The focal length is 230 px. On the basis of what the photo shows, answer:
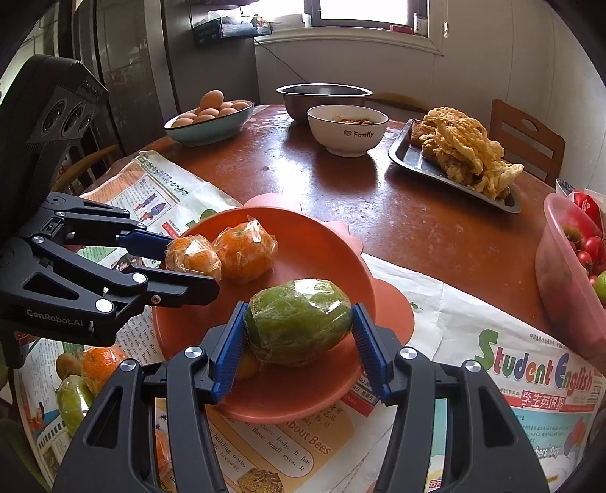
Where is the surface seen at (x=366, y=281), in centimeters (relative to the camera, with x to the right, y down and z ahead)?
(3.9, 1.9, 13.4)

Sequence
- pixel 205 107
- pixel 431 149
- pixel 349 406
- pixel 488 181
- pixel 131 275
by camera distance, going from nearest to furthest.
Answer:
pixel 131 275
pixel 349 406
pixel 488 181
pixel 431 149
pixel 205 107

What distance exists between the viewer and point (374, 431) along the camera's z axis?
94 mm

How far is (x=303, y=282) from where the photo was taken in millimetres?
111

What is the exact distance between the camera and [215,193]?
240 mm

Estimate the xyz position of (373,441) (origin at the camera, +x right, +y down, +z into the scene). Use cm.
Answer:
(4.0, 10.3, 9.0)

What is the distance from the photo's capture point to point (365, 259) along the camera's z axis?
0.584ft

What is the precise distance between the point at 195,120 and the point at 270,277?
1.146 feet

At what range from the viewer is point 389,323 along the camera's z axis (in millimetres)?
115

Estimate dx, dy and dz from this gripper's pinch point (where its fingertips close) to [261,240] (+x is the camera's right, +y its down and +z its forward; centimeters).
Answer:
(-2.6, -4.3, 2.2)

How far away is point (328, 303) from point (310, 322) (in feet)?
0.040

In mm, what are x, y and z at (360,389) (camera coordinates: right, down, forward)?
(34, 79, 112)

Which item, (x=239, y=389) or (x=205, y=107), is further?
(x=205, y=107)

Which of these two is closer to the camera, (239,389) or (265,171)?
(239,389)

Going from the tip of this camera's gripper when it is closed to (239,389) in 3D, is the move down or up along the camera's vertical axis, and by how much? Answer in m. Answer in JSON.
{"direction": "down", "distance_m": 0.038}

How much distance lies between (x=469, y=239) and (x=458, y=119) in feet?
0.616

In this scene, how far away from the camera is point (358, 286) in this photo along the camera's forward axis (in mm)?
138

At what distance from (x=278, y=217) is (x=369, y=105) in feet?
3.485

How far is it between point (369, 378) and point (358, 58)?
46.61 inches

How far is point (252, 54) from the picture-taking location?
84.0 cm

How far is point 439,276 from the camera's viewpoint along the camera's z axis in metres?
0.164

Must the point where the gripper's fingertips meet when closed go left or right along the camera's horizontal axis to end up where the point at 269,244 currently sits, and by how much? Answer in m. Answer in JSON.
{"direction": "left", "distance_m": 0.021}

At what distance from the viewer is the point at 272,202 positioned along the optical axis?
18.8cm

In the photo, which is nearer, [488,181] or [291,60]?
[488,181]

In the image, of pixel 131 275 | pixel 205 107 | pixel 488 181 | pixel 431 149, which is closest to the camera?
pixel 131 275

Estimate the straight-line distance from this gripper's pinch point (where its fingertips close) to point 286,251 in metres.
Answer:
0.059

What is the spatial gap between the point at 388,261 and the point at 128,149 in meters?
1.257
